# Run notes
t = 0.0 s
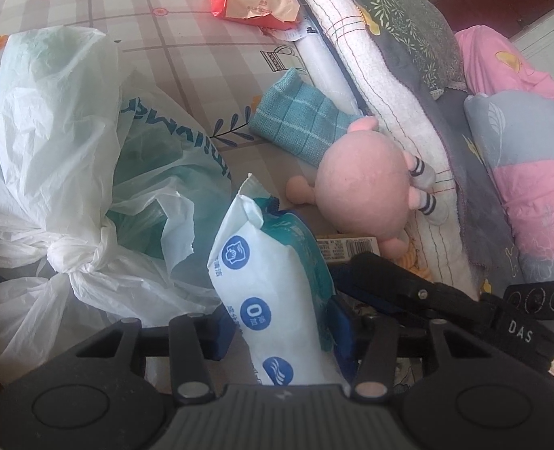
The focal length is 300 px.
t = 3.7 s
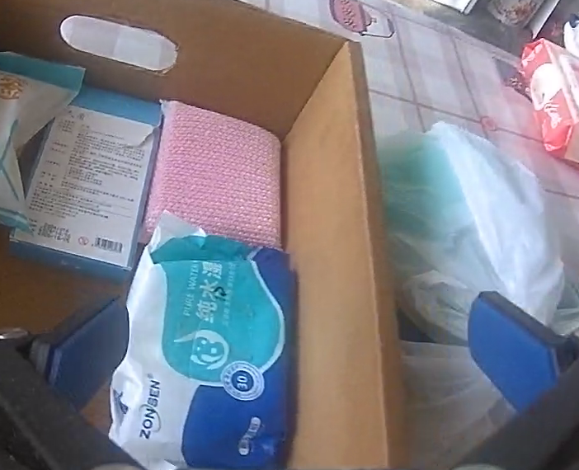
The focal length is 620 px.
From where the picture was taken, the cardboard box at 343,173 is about 32.6 centimetres away.
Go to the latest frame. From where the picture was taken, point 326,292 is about 30.9 centimetres away.
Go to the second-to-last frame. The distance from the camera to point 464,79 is 62.7 centimetres.
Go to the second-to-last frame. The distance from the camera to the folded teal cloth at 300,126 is 27.9 centimetres.
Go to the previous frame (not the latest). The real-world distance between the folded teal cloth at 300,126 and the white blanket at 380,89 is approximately 13.4 centimetres.
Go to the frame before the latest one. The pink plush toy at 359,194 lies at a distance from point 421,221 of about 10.9 centimetres.
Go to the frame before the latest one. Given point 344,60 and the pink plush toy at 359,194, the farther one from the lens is point 344,60.
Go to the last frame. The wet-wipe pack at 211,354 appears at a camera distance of 29.9 centimetres.
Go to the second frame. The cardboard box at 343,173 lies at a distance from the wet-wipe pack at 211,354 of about 11.6 centimetres.
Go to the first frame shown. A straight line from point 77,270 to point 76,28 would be 14.9 centimetres long.
